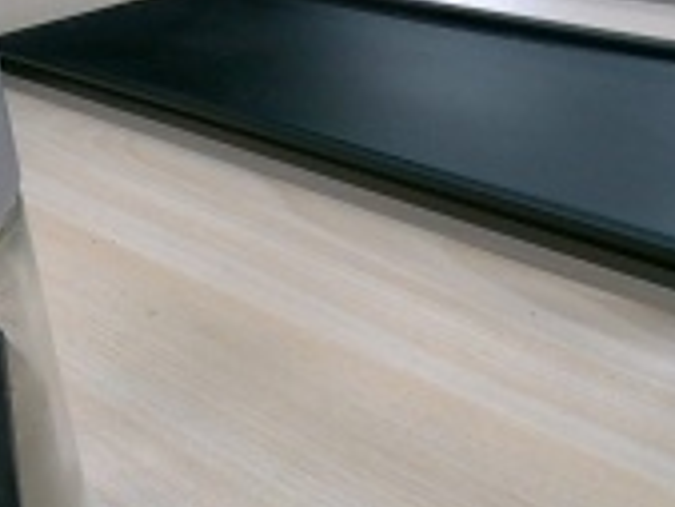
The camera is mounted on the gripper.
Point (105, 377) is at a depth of 7.1in.
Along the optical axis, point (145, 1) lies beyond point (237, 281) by 9.6in.
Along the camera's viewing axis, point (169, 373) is 7.2in out.
